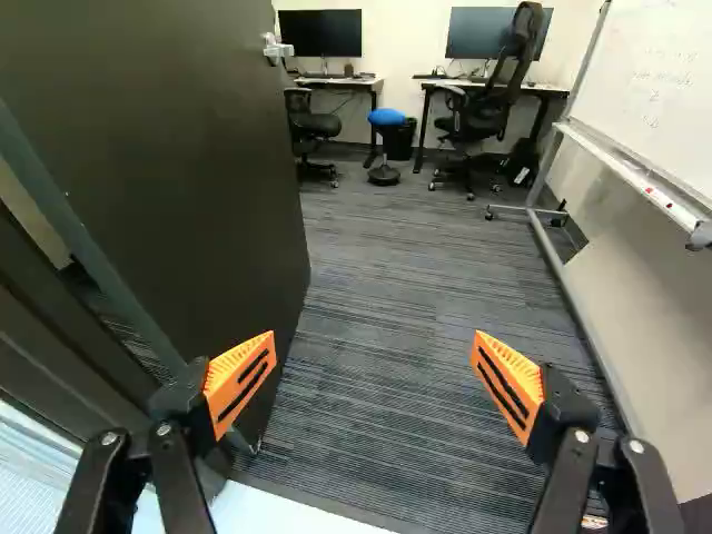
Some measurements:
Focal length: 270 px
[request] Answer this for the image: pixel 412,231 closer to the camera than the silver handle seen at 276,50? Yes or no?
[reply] no
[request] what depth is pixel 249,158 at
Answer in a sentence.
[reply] Its depth is about 696 mm.
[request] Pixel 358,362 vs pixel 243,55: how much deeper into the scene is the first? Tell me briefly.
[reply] by 482 mm
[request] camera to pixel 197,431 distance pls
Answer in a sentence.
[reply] I'd estimate 113 mm.
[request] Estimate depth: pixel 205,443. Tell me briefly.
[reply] Looks like 117 mm.
